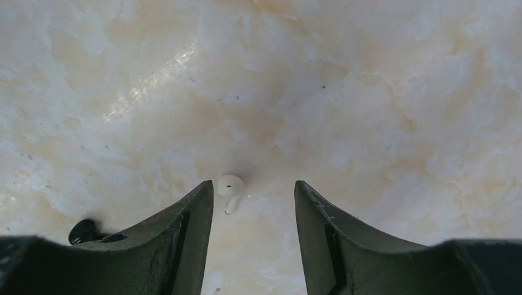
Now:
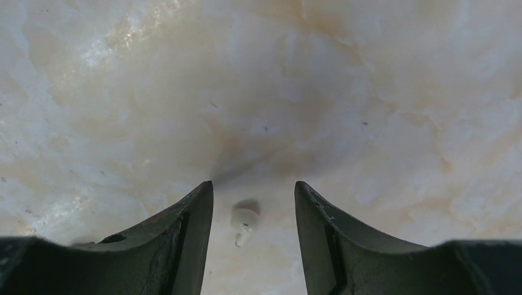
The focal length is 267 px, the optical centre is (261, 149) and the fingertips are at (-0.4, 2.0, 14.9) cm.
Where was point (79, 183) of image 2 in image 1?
[87, 157]
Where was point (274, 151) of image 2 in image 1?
[248, 118]
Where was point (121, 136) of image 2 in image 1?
[121, 113]
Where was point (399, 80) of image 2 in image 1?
[345, 46]
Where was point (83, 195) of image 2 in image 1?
[91, 169]
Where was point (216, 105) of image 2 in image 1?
[194, 80]
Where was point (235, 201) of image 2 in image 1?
[221, 168]
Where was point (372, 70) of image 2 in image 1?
[319, 38]
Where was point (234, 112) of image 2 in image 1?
[210, 85]
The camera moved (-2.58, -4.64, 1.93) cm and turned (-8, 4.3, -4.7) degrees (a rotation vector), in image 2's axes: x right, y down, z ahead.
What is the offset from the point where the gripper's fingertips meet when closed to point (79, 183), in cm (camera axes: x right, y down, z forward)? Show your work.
Same point in image 1: (87, 157)
Lens distortion: small
Corrected for the turn = (87, 157) rotated by (8, -4.3, 4.7) degrees = (57, 103)
Shift in y = 103 − 183 = -80 px
Pixels from centre = 103 − 149 = -46 px
Depth = (focal length × move down − pixels from centre × move ahead) / shift = (267 × (-4.64) − (-46) × 1.93) / (-80) = (-1238.88 − (-88.78)) / (-80) = -1150.1 / (-80) = 14.4 cm
Right of the camera = (x − centre x) × depth / focal length = (79 − 261) × 14.4 / 267 = -9.8 cm
Down from the camera = (y − centre y) × depth / focal length = (183 − 149) × 14.4 / 267 = 1.8 cm
From the fingertips = (right, down, depth) − fingertips = (-9.8, 1.8, 14.4) − (-0.4, 2.0, 14.9) = (-9.4, -0.2, -0.5) cm
Between the fingers? no
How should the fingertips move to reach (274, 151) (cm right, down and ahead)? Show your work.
Same point in image 1: (248, 118)
Lens distortion: small
Corrected for the turn = (248, 118) rotated by (8, -4.3, 4.7) degrees = (231, 77)
Shift in y = 77 − 151 = -74 px
Pixels from centre = 77 − 149 = -72 px
Depth = (focal length × move down − pixels from centre × move ahead) / shift = (267 × (-4.64) − (-72) × 1.93) / (-74) = (-1238.88 − (-138.96)) / (-74) = -1099.92 / (-74) = 14.9 cm
Right of the camera = (x − centre x) × depth / focal length = (274 − 261) × 14.9 / 267 = 0.7 cm
Down from the camera = (y − centre y) × depth / focal length = (151 − 149) × 14.9 / 267 = 0.1 cm
From the fingertips = (right, down, depth) − fingertips = (0.7, 0.1, 14.9) − (-0.4, 2.0, 14.9) = (1.1, -1.9, 0.0) cm
Between the fingers? maybe
